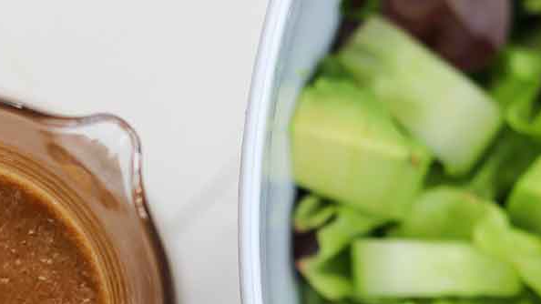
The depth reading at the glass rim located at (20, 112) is 34.5 cm.
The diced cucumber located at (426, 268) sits 27.6 cm from the camera.
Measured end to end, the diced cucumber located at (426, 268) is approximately 2.6 cm.
